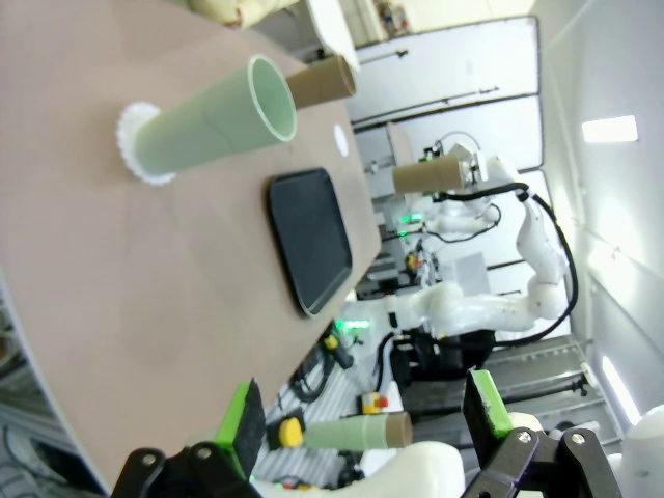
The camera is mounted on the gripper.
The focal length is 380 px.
Give me the depth of the tray seen at column 312, row 239. 760 mm.
Give me the depth of the mint-green cup seen at column 214, row 126. 319 mm.
Give me the depth of the surface at column 430, row 261. 2931 mm.
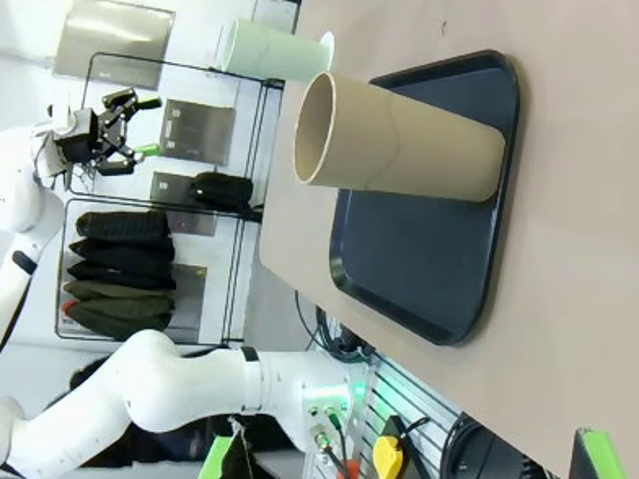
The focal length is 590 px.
Give me the depth of the surface at column 367, row 318. 670 mm.
Give me the depth of the tray seen at column 432, row 246. 556 mm.
Give me the depth of the surface at column 49, row 339. 4055 mm.
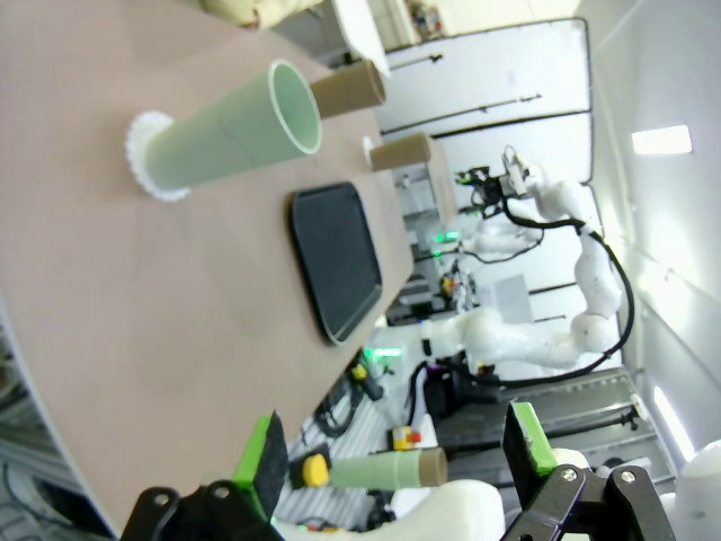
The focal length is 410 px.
Give me the depth of the mint cup seen at column 238, row 135. 316 mm.
Give me the depth of the surface at column 496, row 72. 3521 mm.
Give me the depth of the surface at column 445, row 222. 2533 mm.
